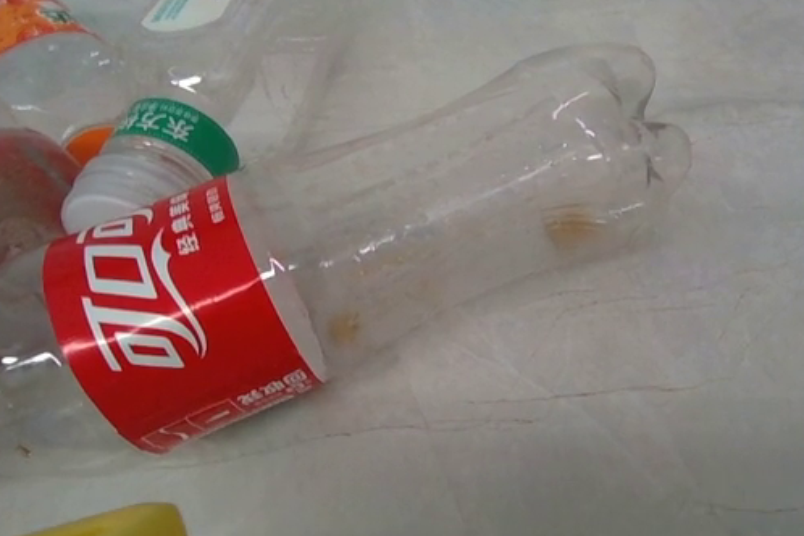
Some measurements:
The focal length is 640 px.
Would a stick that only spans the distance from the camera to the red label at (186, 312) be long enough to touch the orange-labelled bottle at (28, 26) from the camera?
no
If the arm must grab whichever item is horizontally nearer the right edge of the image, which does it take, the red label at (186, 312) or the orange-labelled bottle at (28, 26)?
the red label
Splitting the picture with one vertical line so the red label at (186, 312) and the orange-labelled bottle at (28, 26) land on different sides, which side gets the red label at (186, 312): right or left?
right
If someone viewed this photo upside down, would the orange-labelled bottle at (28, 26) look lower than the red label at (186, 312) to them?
yes
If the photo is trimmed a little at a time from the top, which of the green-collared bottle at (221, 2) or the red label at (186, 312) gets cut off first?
the green-collared bottle
